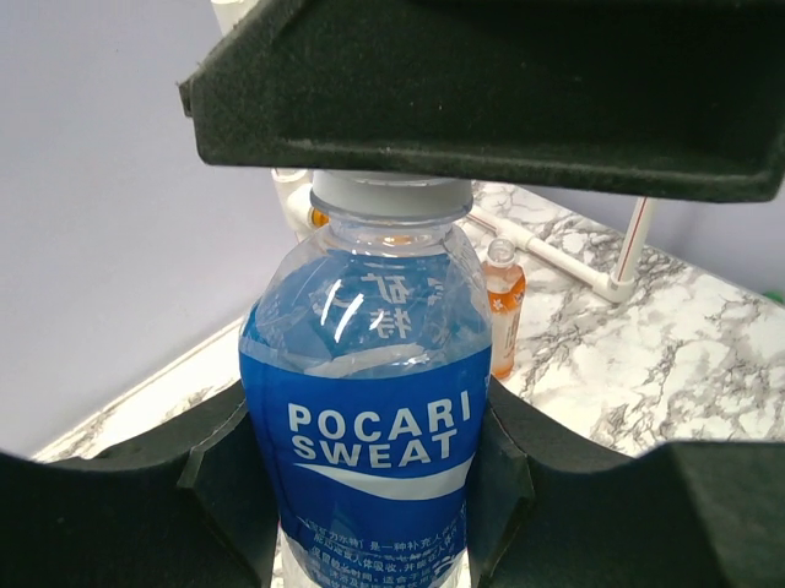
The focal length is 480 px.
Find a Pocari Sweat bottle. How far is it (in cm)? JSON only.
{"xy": [366, 337], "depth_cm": 8.6}
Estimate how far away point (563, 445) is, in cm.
7.6
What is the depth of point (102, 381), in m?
0.664
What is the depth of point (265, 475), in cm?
10.6
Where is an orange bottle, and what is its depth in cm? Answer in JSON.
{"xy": [505, 278], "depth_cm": 52.9}
